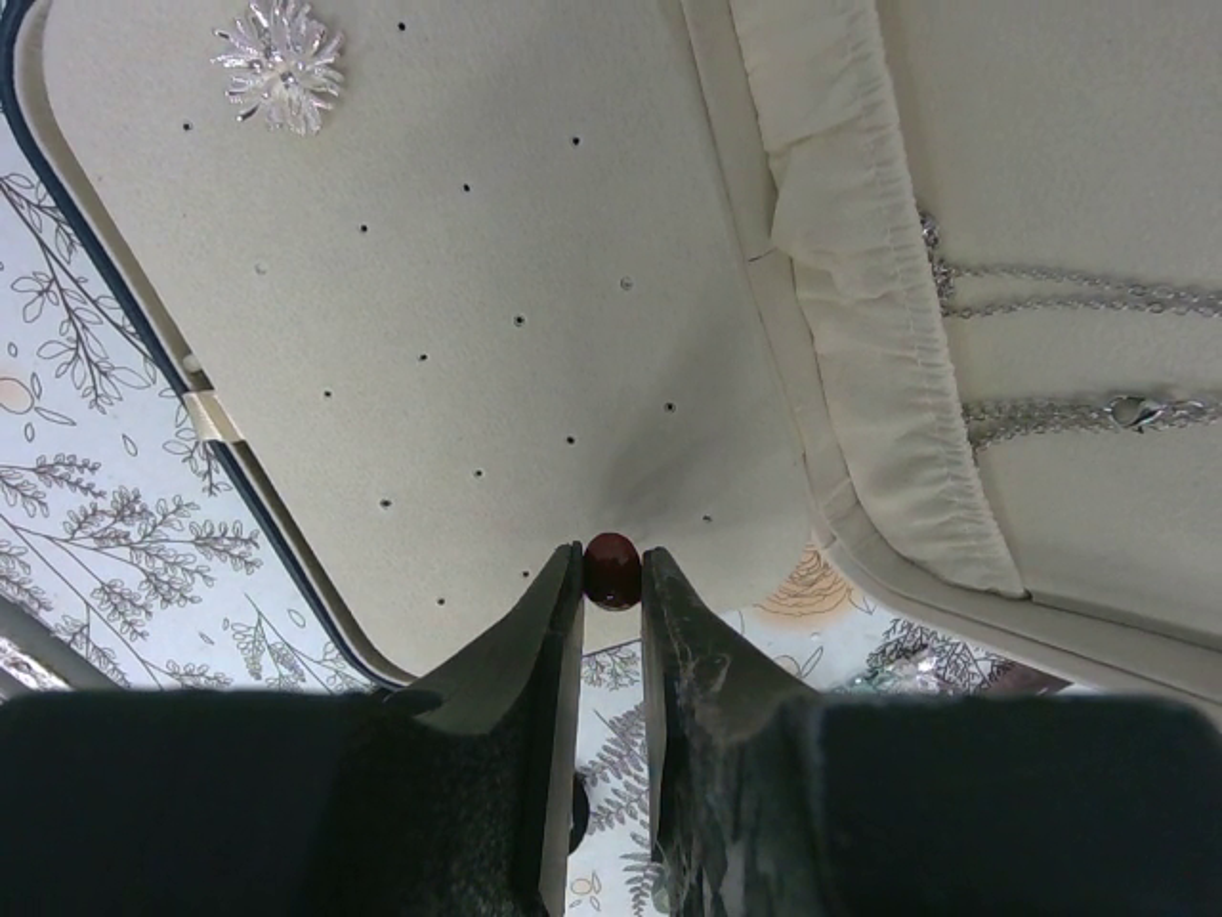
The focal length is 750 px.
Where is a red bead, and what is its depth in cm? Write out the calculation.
Position in the image: (613, 562)
Opposite edges: (611, 533), (611, 610)
Apparent span = 610 − 533 = 77 px
Actual span ≈ 1.5 cm
Distance = focal length × actual span / apparent span = 750 × 1.5 / 77 = 14.6 cm
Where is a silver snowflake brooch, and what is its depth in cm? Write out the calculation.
Position in the image: (281, 52)
Opposite edges: (226, 67), (333, 67)
Apparent span = 333 − 226 = 107 px
Actual span ≈ 1.8 cm
Distance = focal length × actual span / apparent span = 750 × 1.8 / 107 = 12.6 cm
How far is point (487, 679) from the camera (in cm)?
8.2
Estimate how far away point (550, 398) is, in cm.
14.5
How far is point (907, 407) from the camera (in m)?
0.133
